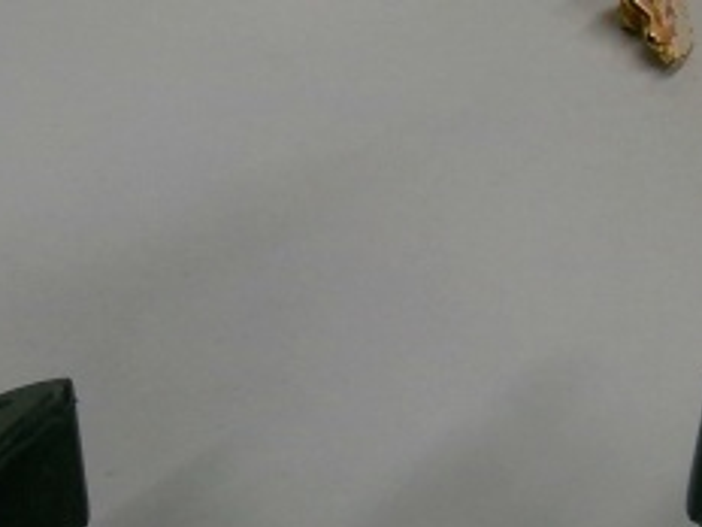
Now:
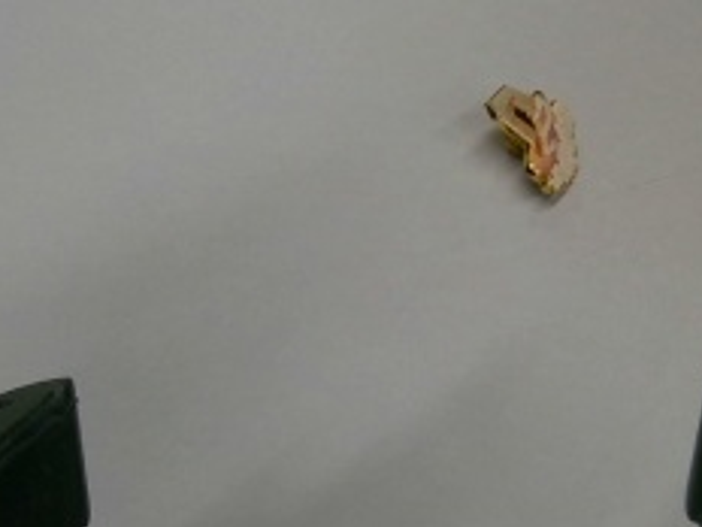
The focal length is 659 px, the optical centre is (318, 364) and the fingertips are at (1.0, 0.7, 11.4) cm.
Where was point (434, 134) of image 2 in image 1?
[548, 11]
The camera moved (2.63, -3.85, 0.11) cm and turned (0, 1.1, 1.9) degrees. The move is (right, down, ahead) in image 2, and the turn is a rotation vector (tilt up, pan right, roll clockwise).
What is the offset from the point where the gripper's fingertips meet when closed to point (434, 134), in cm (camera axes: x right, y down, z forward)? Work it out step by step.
Match in image 1: (548, 11)
Lens distortion: small
With the camera's turn undone = (548, 11) rotated by (0, -1.1, -1.9) degrees = (522, 6)
Parallax in y = 6 - 134 = -128 px
Pixels from centre = 6 - 364 = -358 px
Depth = (focal length * move down - pixels from centre * move ahead) / parallax = (659 * (-3.85) - (-358) * 0.11) / (-128) = (-2537.15 - (-39.38)) / (-128) = -2497.77 / (-128) = 19.5 cm
Right of the camera = (x - centre x) * depth / focal length = (434 - 318) * 19.5 / 659 = 3.4 cm
Down from the camera = (y - centre y) * depth / focal length = (134 - 364) * 19.5 / 659 = -6.8 cm
Offset = (right, down, depth) - fingertips = (3.4, -6.8, 19.5) - (1.0, 0.7, 11.4) = (2.4, -7.5, 8.1) cm
Between the fingers? no
